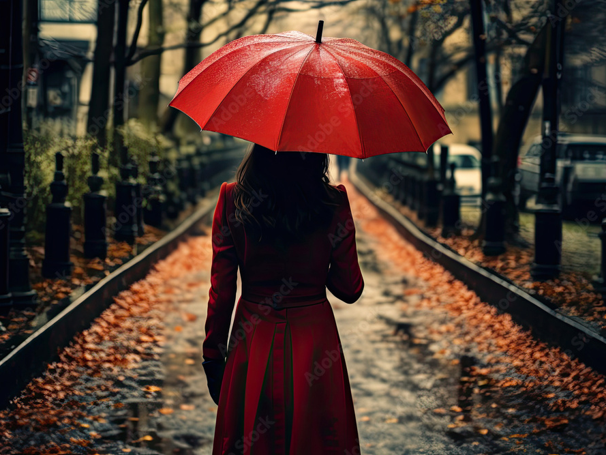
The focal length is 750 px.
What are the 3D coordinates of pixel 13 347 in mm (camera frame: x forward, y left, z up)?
(5539, 2142, -889)

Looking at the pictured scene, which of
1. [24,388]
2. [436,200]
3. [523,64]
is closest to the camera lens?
[24,388]

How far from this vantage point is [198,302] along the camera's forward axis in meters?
9.52

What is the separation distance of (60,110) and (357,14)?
40.7ft

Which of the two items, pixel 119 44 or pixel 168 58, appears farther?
pixel 168 58

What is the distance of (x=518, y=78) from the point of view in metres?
12.3

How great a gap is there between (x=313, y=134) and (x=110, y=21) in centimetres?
1092

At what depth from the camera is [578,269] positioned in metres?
10.1

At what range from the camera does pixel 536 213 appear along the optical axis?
937 cm

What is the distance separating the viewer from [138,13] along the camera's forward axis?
12518mm

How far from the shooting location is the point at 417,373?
6800mm

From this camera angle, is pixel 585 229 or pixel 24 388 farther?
pixel 585 229

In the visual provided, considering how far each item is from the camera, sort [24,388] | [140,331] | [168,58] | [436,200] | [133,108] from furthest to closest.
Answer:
1. [168,58]
2. [133,108]
3. [436,200]
4. [140,331]
5. [24,388]

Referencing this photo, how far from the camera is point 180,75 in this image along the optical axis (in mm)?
28286

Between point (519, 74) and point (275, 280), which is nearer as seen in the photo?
point (275, 280)

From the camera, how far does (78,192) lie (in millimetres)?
11149

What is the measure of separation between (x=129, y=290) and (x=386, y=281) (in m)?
3.80

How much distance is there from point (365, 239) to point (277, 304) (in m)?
12.8

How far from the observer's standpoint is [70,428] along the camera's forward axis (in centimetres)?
516

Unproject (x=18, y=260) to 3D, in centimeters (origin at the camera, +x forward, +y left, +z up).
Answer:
(724, 275, -32)

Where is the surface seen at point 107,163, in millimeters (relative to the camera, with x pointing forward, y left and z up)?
(12299, 3213, 1052)

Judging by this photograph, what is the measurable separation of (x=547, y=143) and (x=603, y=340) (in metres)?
4.00

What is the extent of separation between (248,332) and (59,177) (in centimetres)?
601
